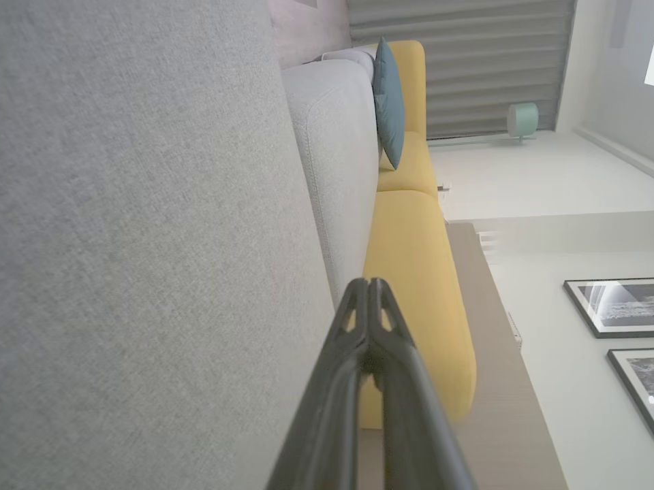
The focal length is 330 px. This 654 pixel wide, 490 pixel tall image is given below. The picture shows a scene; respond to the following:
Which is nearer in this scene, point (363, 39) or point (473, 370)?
point (473, 370)

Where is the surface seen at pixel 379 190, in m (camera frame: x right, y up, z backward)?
(0.282, 0.291, -1.762)

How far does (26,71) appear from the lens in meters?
0.128

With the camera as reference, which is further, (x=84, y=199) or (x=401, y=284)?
(x=401, y=284)

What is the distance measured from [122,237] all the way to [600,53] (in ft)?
13.967

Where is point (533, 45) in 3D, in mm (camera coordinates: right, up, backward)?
(1991, 1948, -3025)

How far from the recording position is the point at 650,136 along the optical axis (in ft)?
7.443

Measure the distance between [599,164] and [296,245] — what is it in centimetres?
309.7

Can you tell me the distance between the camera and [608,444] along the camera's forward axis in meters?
0.990

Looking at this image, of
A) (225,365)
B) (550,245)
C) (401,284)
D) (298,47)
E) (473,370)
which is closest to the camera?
(225,365)

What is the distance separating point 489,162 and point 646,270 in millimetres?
1468

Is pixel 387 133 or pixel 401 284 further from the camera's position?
pixel 387 133

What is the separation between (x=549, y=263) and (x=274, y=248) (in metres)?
2.146

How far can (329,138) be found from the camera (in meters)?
0.670

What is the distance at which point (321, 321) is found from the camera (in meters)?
0.442

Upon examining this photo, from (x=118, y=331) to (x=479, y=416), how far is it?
1073mm

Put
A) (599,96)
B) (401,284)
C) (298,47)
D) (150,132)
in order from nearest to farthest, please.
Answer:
1. (150,132)
2. (401,284)
3. (298,47)
4. (599,96)

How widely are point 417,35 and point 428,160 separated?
1.830 metres

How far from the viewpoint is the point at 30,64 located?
12.9 centimetres

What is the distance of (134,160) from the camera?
17.1 cm

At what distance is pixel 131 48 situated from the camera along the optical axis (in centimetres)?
17.4

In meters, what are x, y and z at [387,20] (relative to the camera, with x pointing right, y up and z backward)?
(0.583, 2.149, -3.179)

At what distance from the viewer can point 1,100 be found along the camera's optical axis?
0.393 feet
